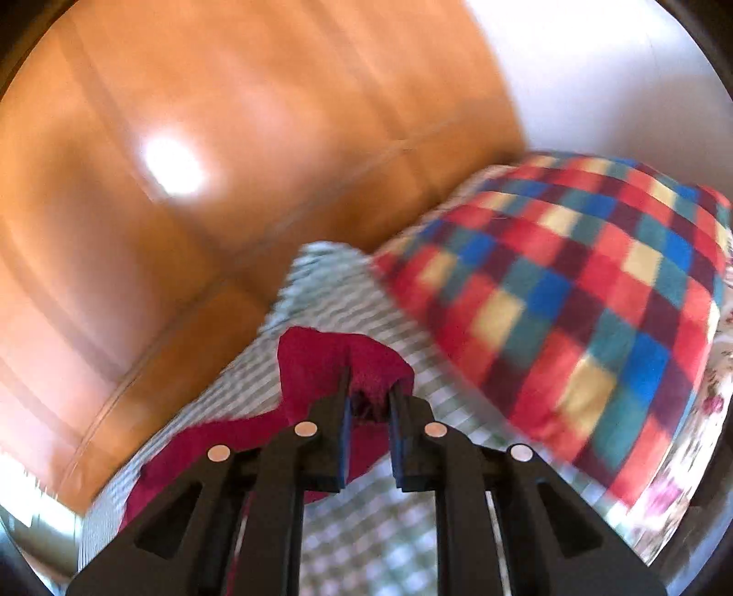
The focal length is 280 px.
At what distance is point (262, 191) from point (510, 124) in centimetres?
66.6

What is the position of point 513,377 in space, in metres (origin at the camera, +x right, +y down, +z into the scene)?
(0.119, 0.052, 0.205)

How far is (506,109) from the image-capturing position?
0.55 meters

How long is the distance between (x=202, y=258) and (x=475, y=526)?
0.54 meters

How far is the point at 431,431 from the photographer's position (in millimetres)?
77

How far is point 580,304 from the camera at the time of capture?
184 mm

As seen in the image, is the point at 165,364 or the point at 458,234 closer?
the point at 458,234

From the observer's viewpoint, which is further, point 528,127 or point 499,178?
point 528,127

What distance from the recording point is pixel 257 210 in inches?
18.15

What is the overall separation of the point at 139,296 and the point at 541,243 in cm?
64.0

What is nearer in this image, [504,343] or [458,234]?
[504,343]

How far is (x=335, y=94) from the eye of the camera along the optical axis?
0.41 m

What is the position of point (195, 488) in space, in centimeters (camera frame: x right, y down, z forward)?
(-4.5, 4.6, 5.5)

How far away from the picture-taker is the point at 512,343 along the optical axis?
0.21 m

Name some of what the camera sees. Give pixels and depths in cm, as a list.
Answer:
- multicoloured checked pillow (573, 312): 18.5 cm

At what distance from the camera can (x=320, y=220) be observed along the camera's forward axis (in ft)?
1.71

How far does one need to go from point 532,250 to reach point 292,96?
454mm

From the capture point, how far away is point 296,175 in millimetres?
460
